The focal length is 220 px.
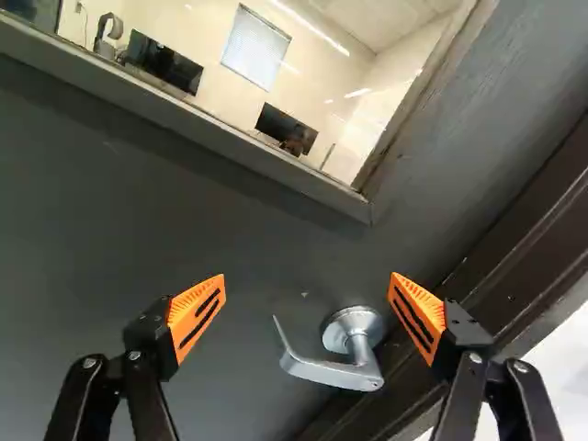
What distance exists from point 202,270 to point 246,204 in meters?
0.09

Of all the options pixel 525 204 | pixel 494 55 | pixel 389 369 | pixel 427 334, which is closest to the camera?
pixel 427 334

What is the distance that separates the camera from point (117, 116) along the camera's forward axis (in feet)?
0.54

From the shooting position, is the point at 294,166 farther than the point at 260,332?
No

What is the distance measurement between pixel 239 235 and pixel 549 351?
14.71 inches

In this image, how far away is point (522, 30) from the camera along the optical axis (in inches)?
6.51

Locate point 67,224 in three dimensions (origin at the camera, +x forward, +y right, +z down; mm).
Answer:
(195, -212, -4)

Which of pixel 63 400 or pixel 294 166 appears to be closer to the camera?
pixel 63 400

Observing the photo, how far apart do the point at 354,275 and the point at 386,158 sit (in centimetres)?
13.3

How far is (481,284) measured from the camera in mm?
237

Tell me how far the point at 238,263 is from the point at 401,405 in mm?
266

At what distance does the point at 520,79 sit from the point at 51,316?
51.9 cm

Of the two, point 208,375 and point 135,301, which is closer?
point 135,301

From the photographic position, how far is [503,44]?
168 mm

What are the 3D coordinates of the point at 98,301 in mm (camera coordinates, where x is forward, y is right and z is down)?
(234, -218, 78)

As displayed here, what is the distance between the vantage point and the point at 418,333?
139 millimetres

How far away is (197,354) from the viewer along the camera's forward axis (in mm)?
286

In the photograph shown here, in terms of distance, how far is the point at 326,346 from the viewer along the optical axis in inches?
11.71

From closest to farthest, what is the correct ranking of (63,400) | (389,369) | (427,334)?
1. (63,400)
2. (427,334)
3. (389,369)

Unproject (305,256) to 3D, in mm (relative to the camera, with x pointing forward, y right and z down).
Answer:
(240, 4, 30)

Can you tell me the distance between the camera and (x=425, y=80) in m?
0.19

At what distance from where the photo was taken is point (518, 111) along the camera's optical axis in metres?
0.19

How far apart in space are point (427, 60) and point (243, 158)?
0.18 m
